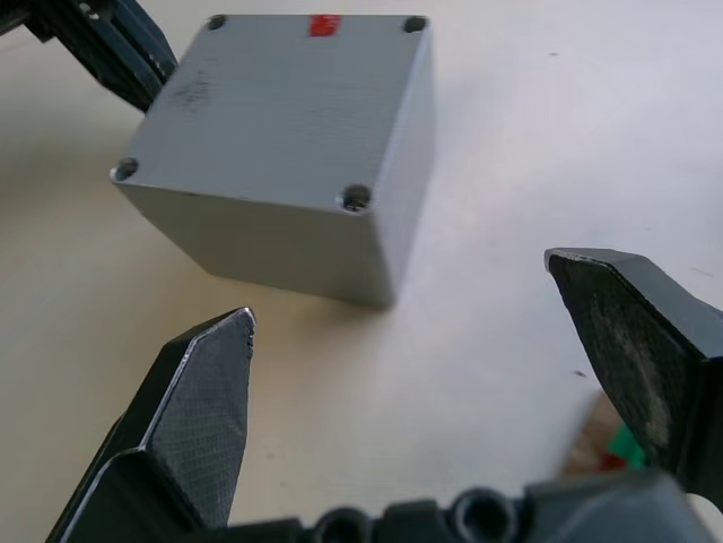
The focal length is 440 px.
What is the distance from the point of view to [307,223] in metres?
0.12

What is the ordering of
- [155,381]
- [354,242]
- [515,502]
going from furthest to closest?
[354,242]
[155,381]
[515,502]

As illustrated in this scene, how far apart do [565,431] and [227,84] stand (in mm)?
149

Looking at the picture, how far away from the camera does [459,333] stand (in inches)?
5.94

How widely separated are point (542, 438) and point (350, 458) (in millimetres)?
58

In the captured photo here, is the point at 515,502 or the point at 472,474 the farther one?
the point at 472,474

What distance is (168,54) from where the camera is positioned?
18.2 cm

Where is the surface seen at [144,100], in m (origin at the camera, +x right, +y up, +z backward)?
(-0.086, 0.066, -0.173)

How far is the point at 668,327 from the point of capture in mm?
64

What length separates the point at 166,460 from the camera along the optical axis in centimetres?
6.3

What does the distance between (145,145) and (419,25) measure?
9.2cm

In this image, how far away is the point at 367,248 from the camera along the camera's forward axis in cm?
12.5

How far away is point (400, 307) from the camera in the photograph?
0.16 m

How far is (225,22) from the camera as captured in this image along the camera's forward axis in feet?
0.51

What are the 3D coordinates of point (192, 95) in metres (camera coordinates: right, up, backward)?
(-0.053, 0.054, -0.139)

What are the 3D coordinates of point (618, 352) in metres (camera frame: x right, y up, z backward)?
(0.045, -0.015, -0.078)

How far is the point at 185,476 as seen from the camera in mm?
66

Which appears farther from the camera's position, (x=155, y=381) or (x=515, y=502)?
(x=155, y=381)

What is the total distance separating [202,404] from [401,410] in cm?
8.2

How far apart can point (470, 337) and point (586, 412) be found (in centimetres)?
4.1

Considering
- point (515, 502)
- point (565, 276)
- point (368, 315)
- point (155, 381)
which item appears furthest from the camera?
point (368, 315)

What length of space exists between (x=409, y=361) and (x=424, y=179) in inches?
2.69

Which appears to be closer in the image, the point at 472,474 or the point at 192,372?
the point at 192,372
